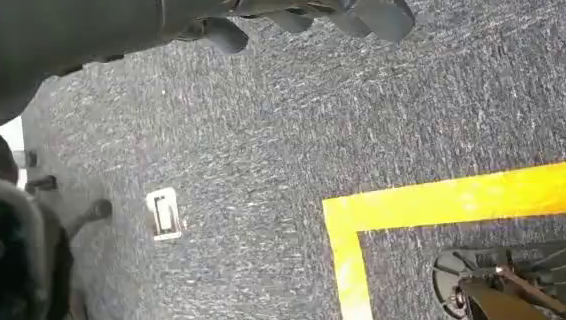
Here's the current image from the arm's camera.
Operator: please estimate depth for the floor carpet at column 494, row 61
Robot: 55.2 cm
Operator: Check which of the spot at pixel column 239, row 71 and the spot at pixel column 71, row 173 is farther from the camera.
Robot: The spot at pixel column 71, row 173
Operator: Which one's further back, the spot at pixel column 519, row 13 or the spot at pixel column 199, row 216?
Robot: The spot at pixel column 199, row 216
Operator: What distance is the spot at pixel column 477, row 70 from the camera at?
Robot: 56.6 cm
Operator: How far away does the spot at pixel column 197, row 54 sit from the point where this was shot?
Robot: 92.5 cm
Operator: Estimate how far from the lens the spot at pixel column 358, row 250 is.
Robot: 71.0 cm
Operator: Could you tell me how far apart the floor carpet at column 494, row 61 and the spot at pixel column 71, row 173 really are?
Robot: 117.8 cm
